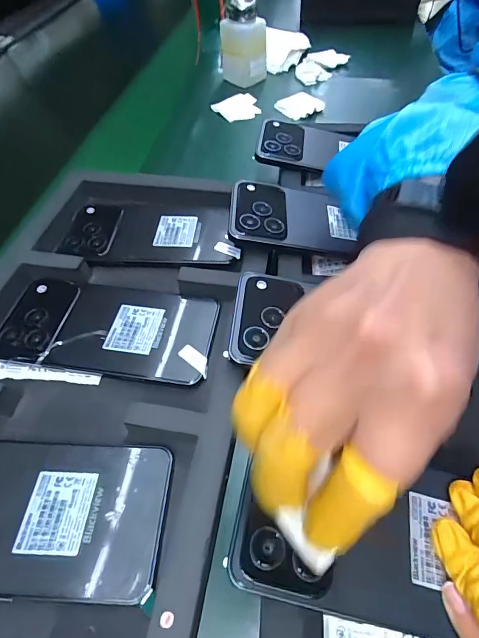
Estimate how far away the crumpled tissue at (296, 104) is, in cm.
53.3
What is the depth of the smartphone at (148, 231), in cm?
36.1
